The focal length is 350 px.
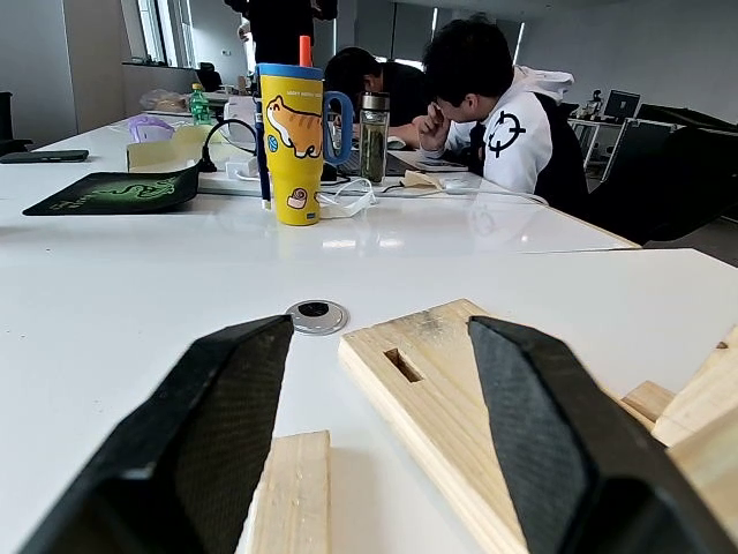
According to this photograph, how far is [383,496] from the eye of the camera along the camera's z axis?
186 mm

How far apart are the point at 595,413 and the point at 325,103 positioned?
552 millimetres

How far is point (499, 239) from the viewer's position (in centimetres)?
55.7

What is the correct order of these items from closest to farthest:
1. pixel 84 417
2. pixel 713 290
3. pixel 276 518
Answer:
pixel 276 518 → pixel 84 417 → pixel 713 290

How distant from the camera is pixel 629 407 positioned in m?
0.234

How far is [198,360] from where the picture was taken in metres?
0.067

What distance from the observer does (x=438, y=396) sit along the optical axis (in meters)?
0.217

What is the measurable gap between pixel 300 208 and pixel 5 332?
35.7 cm

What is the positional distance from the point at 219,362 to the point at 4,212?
2.245ft

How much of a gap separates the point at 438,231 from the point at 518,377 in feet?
1.705

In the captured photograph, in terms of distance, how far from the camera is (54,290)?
1.091 ft

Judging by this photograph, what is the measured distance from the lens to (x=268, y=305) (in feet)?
1.109

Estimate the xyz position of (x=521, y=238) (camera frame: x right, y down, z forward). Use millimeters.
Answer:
(237, -105, 571)

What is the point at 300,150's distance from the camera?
490mm

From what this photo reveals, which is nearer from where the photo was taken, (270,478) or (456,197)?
(270,478)

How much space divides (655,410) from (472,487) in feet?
0.503

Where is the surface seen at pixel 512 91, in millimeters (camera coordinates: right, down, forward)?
(358, -556, 925)

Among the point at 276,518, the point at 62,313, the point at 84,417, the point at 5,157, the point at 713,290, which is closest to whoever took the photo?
the point at 276,518

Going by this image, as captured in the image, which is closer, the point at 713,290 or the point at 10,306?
the point at 10,306

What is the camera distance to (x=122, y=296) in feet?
1.088

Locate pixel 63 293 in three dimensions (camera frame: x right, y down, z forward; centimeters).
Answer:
(-29.3, -0.8, 32.8)

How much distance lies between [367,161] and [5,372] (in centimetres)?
71.3

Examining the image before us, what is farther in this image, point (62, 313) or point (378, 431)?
point (62, 313)
